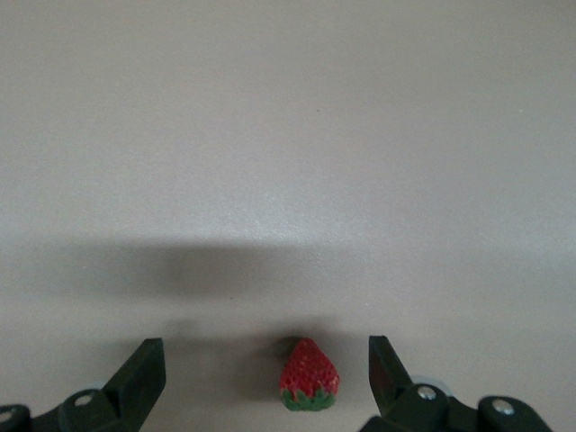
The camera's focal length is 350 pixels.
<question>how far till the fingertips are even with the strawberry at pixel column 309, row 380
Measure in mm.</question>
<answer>8 millimeters</answer>
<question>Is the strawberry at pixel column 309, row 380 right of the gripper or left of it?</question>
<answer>Right</answer>
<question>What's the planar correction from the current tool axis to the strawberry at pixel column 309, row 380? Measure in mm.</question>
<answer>Right: 20 millimeters, down: 24 millimeters</answer>
